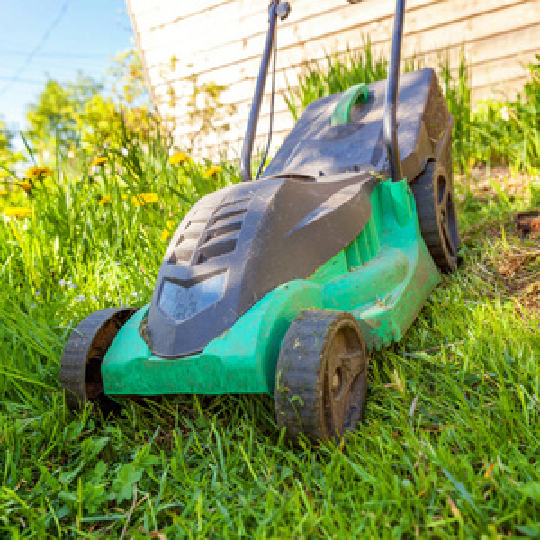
**If you measured straight from the dark grey cover seen at (249, 252) to the black rubber wheel seen at (321, 377) with a ruler, what would you get?
A: 19.2 cm
B: 4.1 cm
C: 8.9 cm**
A

**Estimate the actual length of the black rubber wheel seen at (321, 377).
A: 8.3 cm
B: 14.7 cm
C: 26.1 cm**
B

